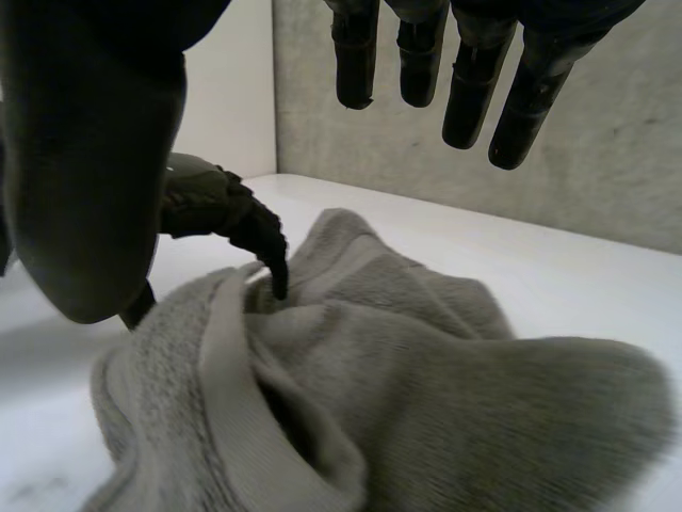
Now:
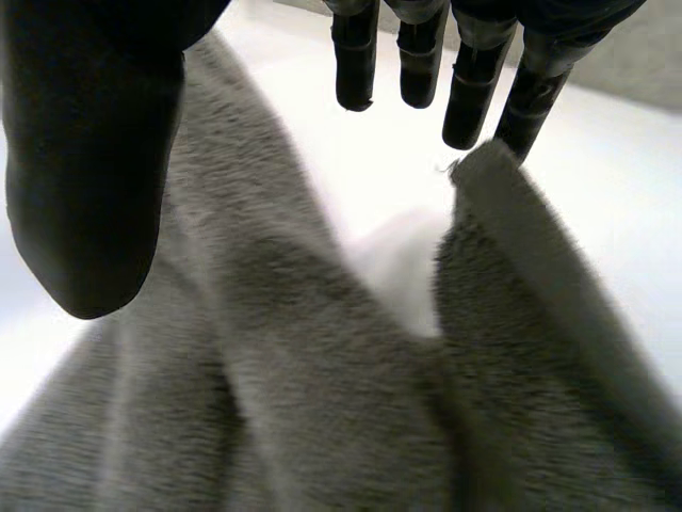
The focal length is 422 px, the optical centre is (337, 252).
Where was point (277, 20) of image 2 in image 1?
[306, 193]
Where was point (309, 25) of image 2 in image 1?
[334, 195]
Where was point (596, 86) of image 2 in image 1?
[605, 237]
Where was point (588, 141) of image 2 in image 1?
[619, 293]
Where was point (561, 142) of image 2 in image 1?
[594, 296]
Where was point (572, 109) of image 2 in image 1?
[592, 261]
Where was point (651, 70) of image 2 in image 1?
[652, 223]
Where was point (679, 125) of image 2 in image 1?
out of view
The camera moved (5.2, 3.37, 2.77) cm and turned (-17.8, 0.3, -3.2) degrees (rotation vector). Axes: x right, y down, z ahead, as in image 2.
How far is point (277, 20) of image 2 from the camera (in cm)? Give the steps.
Match in image 1: (306, 193)
Lens distortion: small
Without the rotation = (306, 193) rotated by (17.8, -0.3, 3.2) degrees = (308, 46)
Shift in x = 308 - 277 = 31 px
Pixels from centre = 308 - 337 = -29 px
Depth = (focal length · move right - pixels from centre · move ahead) / shift = (422 · 5.2 - (-29) · 2.77) / 31 = (2194.4 - (-80.33)) / 31 = 2274.73 / 31 = 73.4 cm
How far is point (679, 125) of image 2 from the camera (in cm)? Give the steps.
Match in image 1: out of view, so can't triangulate
Estimated depth ≈ 47.6 cm
